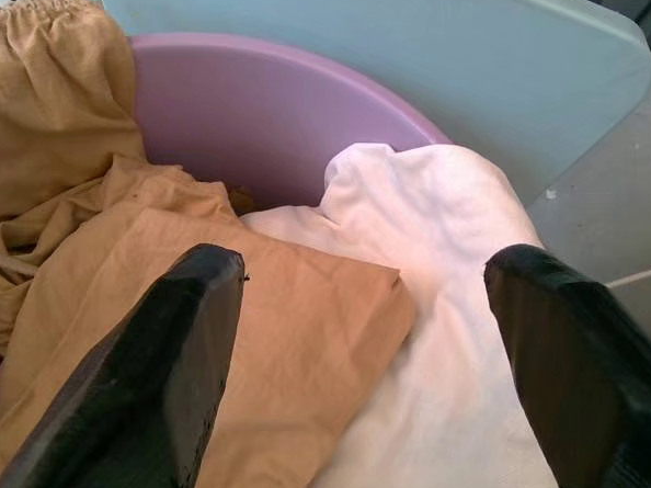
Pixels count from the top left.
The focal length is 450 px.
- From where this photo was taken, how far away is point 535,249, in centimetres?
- Approx. 9.7 cm.
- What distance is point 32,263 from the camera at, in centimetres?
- Approx. 25.0 cm.
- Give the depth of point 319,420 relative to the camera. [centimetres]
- Approx. 20.9 cm.
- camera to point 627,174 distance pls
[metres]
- Approx. 0.680 m.
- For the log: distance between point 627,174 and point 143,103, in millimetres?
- Approx. 712 mm.
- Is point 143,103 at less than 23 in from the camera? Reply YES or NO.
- YES.
